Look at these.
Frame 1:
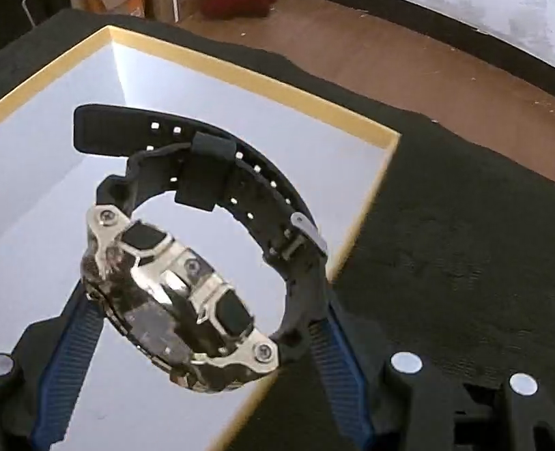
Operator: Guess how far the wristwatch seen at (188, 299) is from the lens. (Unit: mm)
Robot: 86 mm
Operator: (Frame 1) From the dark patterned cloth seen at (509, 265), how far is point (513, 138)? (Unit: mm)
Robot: 1010 mm
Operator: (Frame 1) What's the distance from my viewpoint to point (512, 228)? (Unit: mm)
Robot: 356 mm
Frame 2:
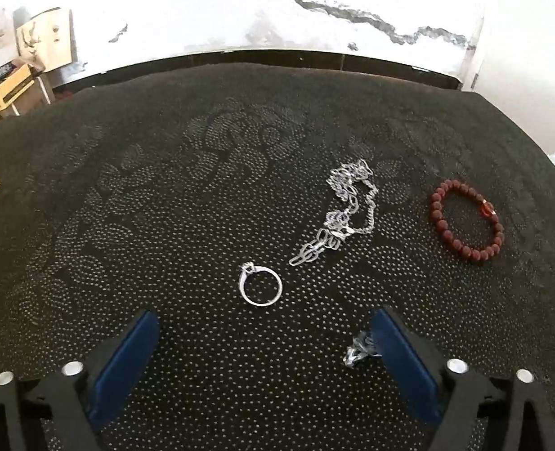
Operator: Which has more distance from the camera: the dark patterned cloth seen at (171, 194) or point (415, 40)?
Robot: point (415, 40)
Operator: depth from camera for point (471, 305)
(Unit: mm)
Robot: 121 mm
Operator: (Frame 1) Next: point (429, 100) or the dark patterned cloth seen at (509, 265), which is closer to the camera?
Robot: the dark patterned cloth seen at (509, 265)
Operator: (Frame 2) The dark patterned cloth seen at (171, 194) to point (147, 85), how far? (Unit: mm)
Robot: 182 mm
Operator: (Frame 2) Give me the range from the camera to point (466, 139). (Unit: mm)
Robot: 221 mm
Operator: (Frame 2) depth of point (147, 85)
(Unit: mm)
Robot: 249 mm
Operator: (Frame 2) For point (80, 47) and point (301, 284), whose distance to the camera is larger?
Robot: point (80, 47)
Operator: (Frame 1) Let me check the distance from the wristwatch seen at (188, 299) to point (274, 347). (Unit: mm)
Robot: 21 mm
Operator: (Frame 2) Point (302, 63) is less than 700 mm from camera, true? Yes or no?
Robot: no
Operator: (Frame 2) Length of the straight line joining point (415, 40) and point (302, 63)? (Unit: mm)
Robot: 686 mm
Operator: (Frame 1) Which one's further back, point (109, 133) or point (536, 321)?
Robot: point (536, 321)
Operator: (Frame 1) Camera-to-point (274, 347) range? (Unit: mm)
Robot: 89 mm
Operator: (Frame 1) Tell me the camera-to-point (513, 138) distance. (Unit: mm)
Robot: 1138 mm
